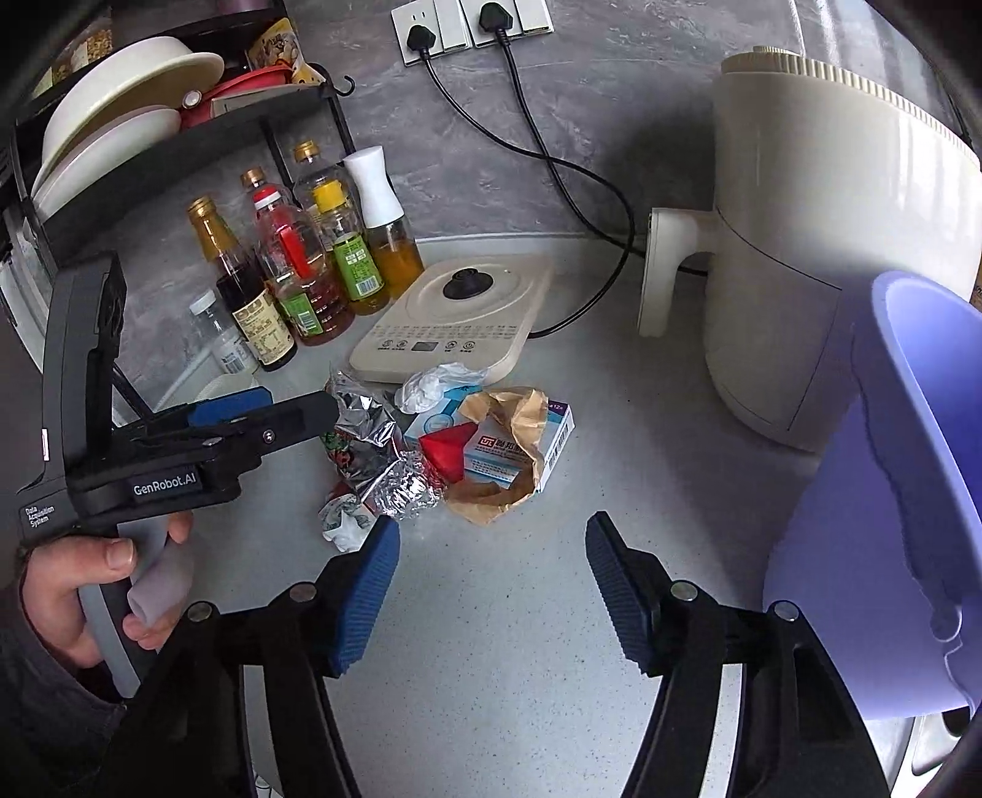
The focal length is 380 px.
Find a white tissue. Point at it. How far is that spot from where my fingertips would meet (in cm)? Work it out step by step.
Where the fingertips would meet: at (494, 524), depth ≈ 12.9 cm
White tissue: at (421, 395), depth ≈ 25.8 cm
Forward = object depth − fingertip depth = 25.8 − 12.9 = 12.9 cm
Right of the fingertips ≈ -4.9 cm
Down from the fingertips ≈ -5.4 cm
Straight-line distance = √(forward² + right² + down²) = √(12.9² + (-4.9)² + (-5.4)²) = 14.8 cm
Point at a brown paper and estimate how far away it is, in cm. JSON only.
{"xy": [520, 411], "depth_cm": 19.7}
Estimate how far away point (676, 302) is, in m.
0.351
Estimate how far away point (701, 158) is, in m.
0.268
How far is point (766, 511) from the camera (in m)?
0.192
